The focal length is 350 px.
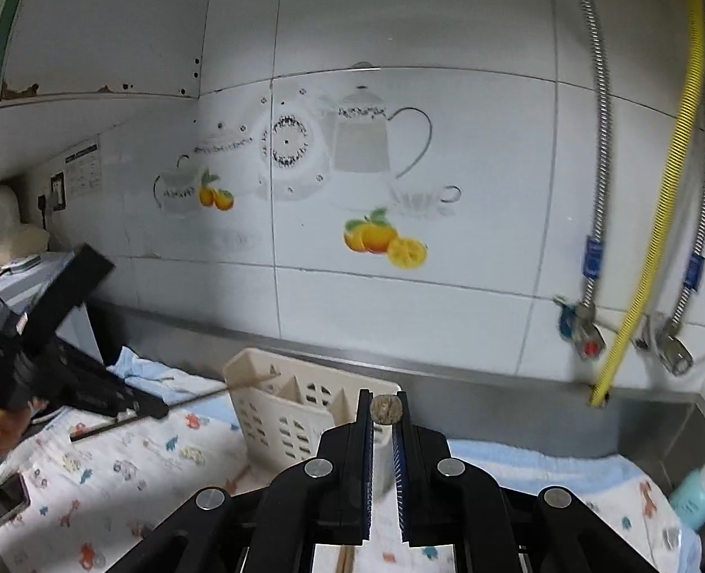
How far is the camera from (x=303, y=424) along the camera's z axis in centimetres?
32.7

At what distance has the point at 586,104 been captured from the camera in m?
0.27

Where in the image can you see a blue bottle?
[701,488]

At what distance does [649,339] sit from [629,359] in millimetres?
44

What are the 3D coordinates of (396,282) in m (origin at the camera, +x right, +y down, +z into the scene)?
(0.053, -0.005, 0.415)

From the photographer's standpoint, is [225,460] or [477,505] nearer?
[477,505]

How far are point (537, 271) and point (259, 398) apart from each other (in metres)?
0.34

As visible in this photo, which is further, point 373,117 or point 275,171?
point 275,171

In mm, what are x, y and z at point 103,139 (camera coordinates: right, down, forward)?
(-479, -290, 493)

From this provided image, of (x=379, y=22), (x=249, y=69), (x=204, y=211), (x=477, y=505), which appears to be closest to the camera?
(x=477, y=505)

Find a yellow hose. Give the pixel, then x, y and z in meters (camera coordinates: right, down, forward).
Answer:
(660, 226), at (0.307, -0.069, 0.244)

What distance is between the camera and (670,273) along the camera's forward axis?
276mm

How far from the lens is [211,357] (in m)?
0.52

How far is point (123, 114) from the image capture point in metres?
0.46

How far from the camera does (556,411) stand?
37.2 centimetres

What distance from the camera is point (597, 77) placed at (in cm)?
25.6

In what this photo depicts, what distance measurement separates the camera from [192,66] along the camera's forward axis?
1.242 feet

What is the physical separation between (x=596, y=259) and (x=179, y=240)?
1.859 ft

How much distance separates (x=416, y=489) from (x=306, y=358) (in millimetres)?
403
